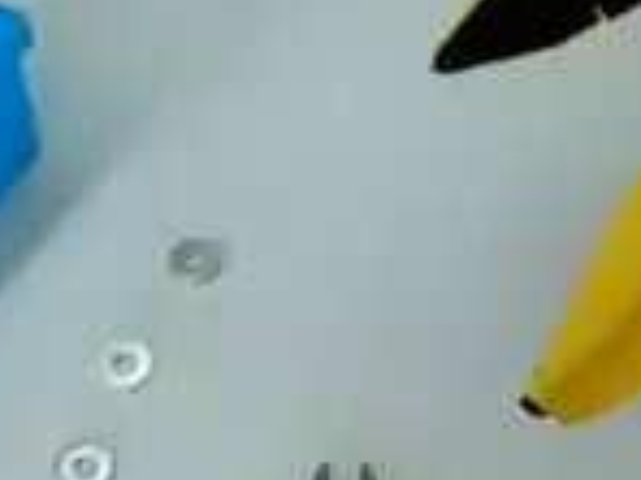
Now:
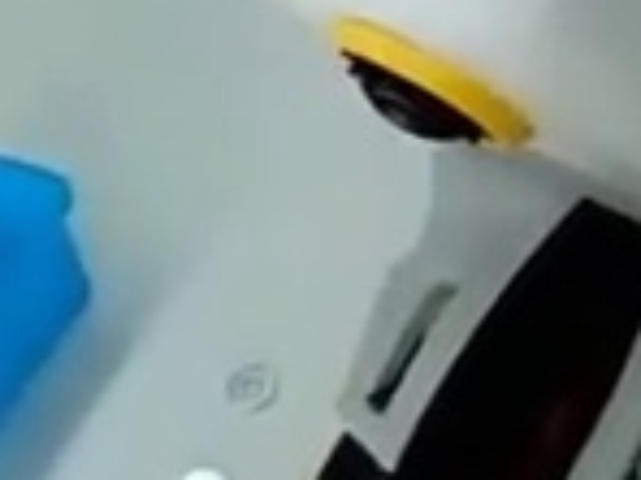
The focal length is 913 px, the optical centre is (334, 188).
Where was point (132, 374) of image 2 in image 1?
[71, 235]
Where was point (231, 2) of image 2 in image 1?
out of view
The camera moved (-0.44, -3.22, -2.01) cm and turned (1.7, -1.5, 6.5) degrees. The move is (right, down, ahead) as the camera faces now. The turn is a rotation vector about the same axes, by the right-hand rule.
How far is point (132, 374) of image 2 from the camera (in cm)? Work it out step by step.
Match in image 1: (71, 235)
Lens distortion: too large to triangulate
Estimated depth: about 31.0 cm
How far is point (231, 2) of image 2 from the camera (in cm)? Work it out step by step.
Match in image 1: out of view, so can't triangulate
Estimated depth: about 46.1 cm
